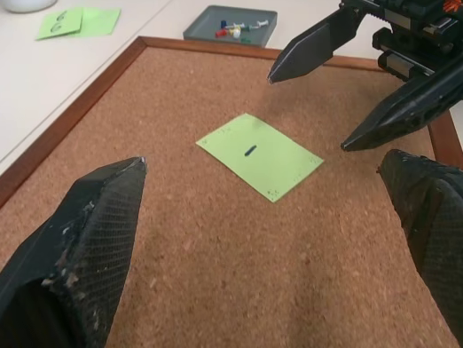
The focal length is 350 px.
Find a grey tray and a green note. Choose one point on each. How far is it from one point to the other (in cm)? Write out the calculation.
Grey tray: pixel (205, 27), depth ≈ 41.0 cm
Green note: pixel (256, 152), depth ≈ 23.8 cm
Gap across the image ≈ 14.8 cm
Depth gap = 41.0 - 23.8 = 17.2 cm
Straight-line distance = sqrt(gap across the image^2 + depth gap^2) = sqrt(14.8^2 + 17.2^2) = 22.7 cm
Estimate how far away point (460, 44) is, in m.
0.18
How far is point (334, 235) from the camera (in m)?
0.19
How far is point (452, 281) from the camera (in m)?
0.07
